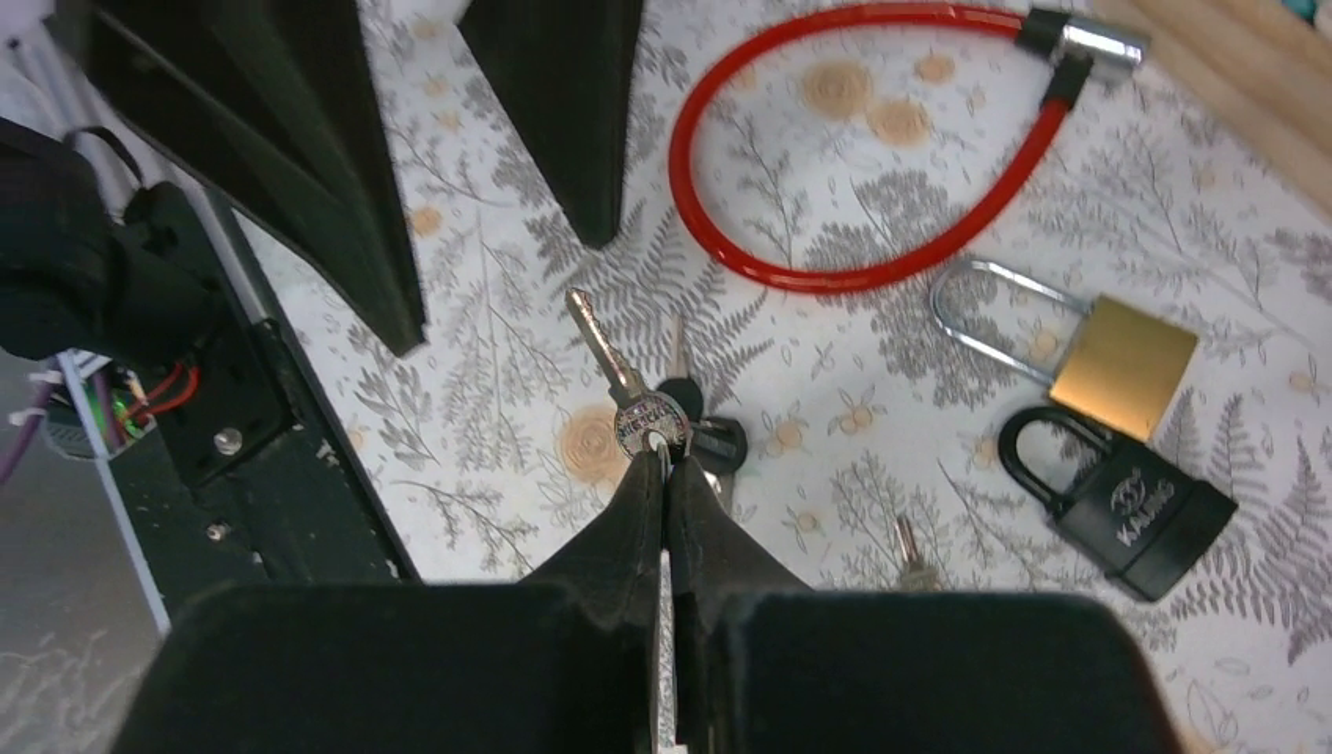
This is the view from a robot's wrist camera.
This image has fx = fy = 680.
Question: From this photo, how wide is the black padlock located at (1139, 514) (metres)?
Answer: About 0.052 metres.

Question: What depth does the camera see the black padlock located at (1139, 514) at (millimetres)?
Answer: About 279 millimetres.

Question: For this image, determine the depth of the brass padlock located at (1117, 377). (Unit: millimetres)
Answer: About 303 millimetres.

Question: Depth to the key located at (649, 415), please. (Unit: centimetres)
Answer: About 14.7 centimetres.

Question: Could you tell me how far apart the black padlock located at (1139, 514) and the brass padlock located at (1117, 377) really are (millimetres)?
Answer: About 62 millimetres.

